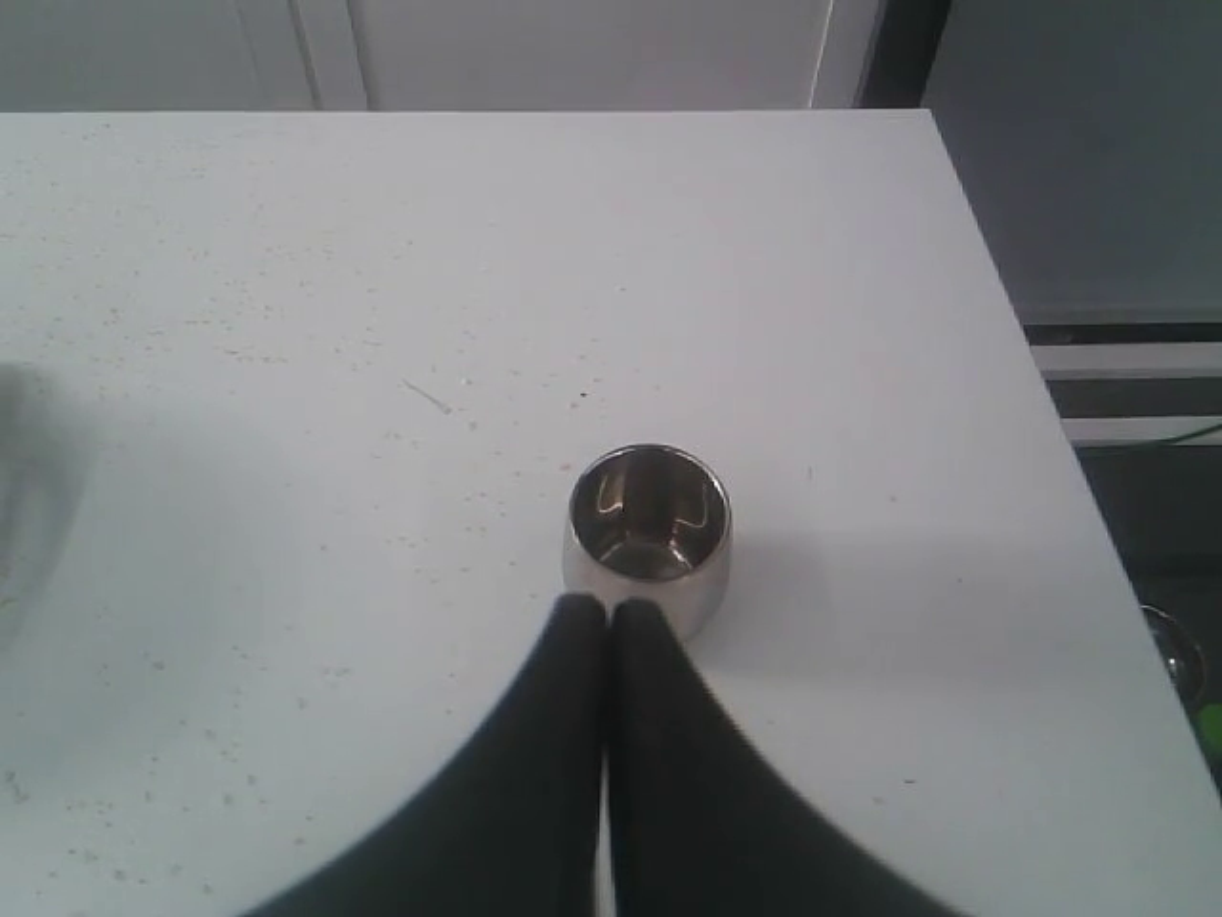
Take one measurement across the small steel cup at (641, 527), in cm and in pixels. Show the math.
Physical span ~ 7.0 cm
Endpoints: (571, 498), (728, 564)
Apparent span = sqrt((728 - 571)**2 + (564 - 498)**2) = 170 px
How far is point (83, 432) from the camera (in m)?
0.50
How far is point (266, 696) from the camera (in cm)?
41.3
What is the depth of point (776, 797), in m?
0.07
